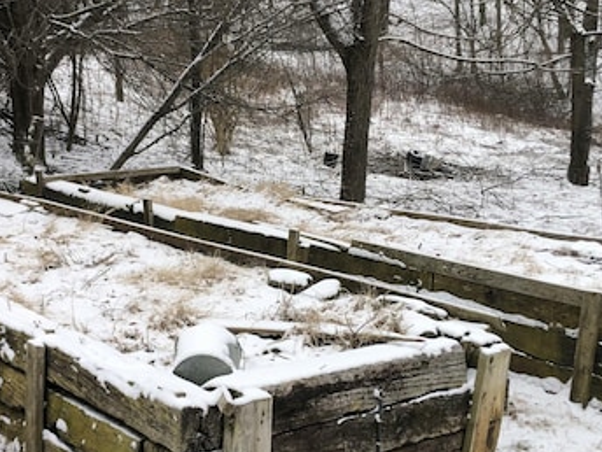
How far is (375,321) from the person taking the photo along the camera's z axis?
444 cm

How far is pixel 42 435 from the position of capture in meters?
3.97

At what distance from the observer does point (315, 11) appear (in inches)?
456

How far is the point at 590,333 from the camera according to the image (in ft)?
17.6

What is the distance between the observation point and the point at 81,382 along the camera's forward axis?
12.1 ft

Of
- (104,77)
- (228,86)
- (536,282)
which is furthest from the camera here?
(104,77)

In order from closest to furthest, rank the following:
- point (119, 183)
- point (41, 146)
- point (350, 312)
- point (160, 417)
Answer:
point (160, 417) < point (350, 312) < point (119, 183) < point (41, 146)

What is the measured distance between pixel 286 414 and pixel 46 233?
13.5 ft

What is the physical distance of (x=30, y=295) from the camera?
526 cm

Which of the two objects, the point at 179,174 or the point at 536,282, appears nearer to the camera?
the point at 536,282

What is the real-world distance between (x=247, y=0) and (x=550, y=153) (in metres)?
10.3

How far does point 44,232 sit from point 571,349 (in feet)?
14.3

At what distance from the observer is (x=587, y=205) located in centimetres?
1449

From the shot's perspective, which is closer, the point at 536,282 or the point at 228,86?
the point at 536,282

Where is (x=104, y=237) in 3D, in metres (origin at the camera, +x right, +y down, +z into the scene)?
(-1.68, 0.10, 6.88)

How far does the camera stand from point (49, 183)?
371 inches

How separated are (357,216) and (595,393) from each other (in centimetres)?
338

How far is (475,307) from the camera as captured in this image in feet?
19.6

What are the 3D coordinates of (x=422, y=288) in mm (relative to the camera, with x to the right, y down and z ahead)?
(941, 483, 6377)

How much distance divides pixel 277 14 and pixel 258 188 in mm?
4036

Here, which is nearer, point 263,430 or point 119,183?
point 263,430

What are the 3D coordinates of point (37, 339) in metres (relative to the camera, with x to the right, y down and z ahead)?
(-1.30, 0.56, 3.96)

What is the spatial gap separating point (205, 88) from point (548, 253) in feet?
23.0
